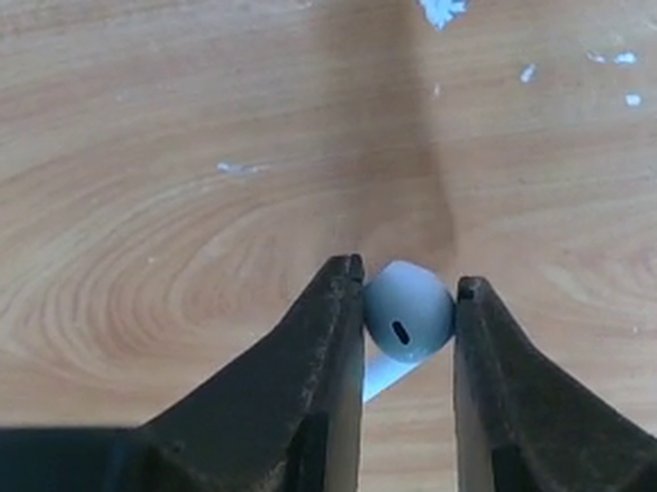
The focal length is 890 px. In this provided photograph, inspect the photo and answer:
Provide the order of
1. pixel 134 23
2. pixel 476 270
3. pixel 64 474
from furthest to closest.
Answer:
1. pixel 476 270
2. pixel 134 23
3. pixel 64 474

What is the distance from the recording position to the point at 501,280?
6.50 inches

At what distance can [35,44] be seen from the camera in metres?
0.146

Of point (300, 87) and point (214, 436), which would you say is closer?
point (214, 436)

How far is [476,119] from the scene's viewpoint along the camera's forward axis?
14.5 centimetres

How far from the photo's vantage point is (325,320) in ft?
0.384

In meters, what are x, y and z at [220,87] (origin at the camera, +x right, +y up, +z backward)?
(-0.018, 0.026, -0.147)

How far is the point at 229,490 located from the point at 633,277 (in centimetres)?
13.3

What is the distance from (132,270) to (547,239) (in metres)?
0.078

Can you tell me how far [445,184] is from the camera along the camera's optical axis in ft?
0.504

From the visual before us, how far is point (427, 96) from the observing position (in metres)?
0.144

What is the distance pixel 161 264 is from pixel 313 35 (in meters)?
0.056

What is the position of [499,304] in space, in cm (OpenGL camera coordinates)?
(2.5, -0.8, -12.5)

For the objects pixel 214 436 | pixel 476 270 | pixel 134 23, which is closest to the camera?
pixel 214 436

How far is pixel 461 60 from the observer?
0.139 metres

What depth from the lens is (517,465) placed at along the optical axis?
2.79 inches

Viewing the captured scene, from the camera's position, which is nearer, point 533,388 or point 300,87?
point 533,388

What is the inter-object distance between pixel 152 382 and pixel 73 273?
0.100 ft

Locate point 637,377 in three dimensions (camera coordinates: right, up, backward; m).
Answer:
(0.063, -0.027, -0.176)

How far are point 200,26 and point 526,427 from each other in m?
0.087

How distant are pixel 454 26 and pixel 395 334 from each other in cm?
5.0

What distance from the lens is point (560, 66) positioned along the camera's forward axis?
13.8 centimetres
